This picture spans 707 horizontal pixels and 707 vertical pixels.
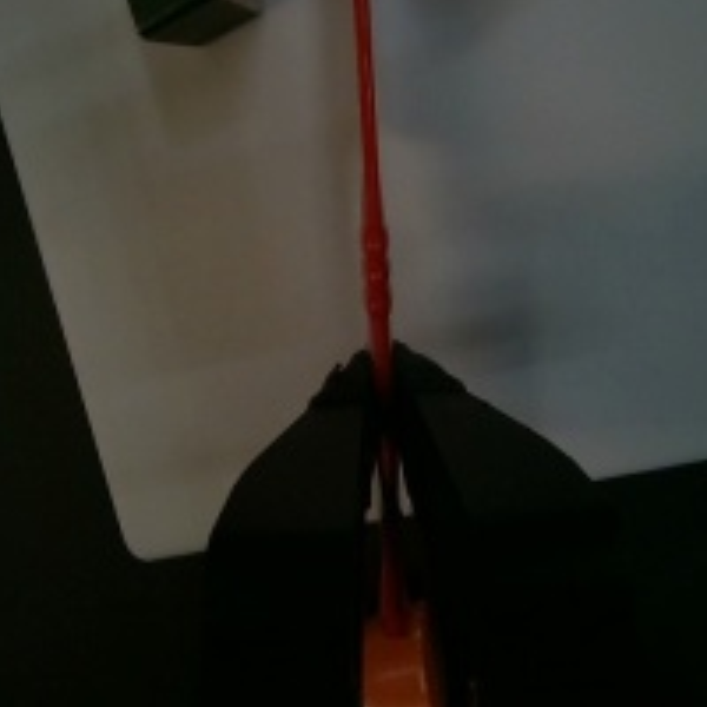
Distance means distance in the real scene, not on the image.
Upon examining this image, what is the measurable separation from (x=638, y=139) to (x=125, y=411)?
0.171 meters

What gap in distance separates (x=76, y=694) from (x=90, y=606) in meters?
0.035

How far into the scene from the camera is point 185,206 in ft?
0.556

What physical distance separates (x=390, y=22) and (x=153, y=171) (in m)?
0.079

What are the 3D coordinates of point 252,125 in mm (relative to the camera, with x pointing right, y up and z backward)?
(-30, 50, -160)

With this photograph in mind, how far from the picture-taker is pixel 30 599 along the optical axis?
221mm

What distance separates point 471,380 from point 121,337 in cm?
11.5

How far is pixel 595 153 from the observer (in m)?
0.146

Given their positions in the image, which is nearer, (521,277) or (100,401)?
(521,277)

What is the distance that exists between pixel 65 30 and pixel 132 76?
2.4 cm

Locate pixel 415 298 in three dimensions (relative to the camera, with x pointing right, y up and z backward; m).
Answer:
(0.018, 0.012, -0.165)

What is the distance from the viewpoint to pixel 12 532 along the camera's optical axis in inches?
8.46

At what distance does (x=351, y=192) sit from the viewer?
160mm

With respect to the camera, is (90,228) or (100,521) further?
(100,521)

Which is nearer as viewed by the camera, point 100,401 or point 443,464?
point 443,464

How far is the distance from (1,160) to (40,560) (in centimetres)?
11.3

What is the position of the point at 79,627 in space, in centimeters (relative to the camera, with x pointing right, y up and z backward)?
(-10.7, -8.0, -21.9)

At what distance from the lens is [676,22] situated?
136mm

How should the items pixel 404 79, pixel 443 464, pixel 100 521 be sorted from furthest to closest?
pixel 100 521, pixel 404 79, pixel 443 464

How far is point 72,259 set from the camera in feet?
0.594

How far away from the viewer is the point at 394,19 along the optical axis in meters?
0.147

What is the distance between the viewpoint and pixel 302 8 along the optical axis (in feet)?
0.495

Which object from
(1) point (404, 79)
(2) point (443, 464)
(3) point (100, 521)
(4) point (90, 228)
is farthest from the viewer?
(3) point (100, 521)
